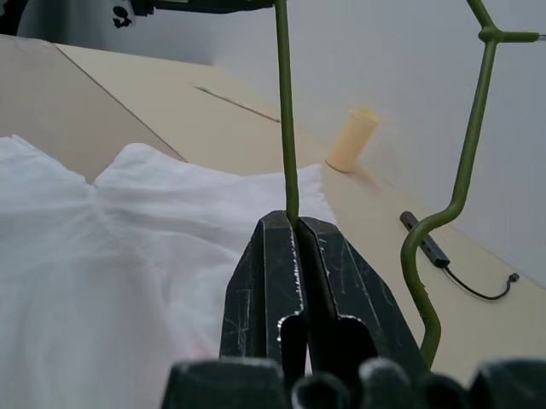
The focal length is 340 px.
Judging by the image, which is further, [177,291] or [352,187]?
[352,187]

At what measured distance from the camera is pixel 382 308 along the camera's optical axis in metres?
0.06

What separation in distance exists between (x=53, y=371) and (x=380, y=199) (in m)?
0.52

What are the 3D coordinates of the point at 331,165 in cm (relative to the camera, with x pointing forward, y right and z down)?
(62.1, 11.6, -6.9)

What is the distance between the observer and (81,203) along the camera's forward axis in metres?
0.31

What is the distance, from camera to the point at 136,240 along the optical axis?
0.30 m

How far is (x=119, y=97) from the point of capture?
0.53 m

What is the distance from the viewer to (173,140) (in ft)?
1.59

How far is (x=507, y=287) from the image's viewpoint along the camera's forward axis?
0.50 meters

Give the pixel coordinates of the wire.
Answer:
(285, 111)

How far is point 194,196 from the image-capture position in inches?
14.83

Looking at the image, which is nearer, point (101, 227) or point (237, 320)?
point (237, 320)

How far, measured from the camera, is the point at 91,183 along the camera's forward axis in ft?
1.16

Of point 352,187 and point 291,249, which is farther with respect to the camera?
point 352,187

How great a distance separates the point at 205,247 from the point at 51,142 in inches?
9.09

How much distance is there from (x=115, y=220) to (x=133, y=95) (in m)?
0.33

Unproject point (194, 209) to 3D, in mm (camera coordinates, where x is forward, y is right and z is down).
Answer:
(357, -78, 6)
